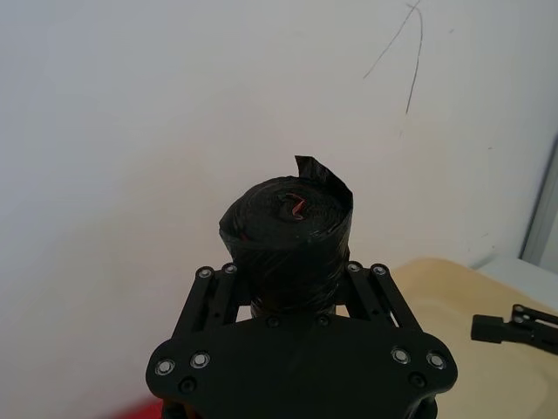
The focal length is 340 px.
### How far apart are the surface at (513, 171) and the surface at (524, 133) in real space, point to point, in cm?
6.4

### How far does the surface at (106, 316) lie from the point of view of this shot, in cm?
27.4

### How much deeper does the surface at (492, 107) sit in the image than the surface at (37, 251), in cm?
24.0

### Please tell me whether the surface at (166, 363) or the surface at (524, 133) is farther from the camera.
surface at (524, 133)

